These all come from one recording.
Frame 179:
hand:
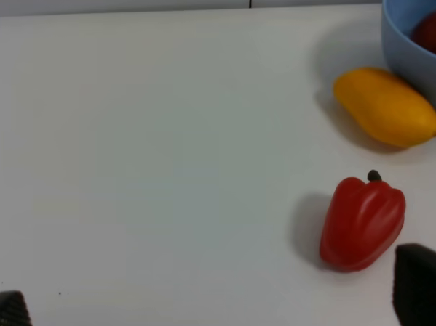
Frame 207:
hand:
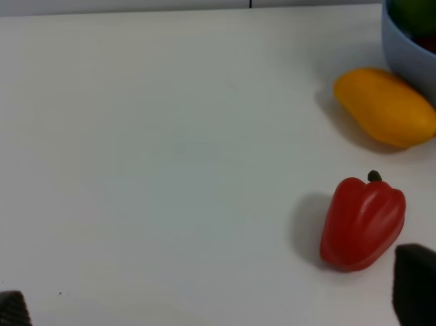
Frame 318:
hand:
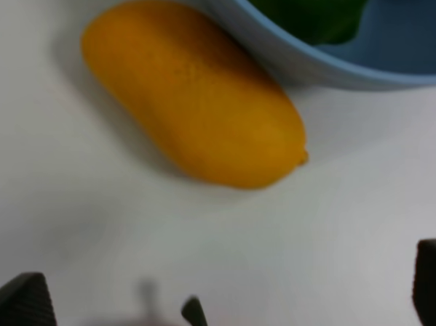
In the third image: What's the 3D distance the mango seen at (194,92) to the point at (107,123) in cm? 5.1 cm.
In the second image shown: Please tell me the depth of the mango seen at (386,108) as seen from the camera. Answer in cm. 39.6 cm.
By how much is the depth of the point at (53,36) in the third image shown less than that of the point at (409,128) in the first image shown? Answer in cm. 17.5 cm.
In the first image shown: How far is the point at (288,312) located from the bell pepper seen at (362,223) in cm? 8.3 cm.
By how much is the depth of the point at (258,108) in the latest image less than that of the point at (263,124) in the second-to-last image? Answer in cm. 25.9 cm.
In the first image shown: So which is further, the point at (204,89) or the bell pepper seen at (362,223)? The point at (204,89).
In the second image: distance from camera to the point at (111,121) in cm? 44.3 cm.
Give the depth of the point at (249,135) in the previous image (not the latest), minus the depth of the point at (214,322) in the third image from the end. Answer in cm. 12.0 cm.
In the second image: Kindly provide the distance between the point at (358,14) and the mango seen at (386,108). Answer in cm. 23.4 cm.
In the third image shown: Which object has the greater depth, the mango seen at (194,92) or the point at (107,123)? The point at (107,123).
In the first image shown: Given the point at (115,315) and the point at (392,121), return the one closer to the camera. The point at (115,315).
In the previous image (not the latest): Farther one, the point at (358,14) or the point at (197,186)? The point at (358,14).
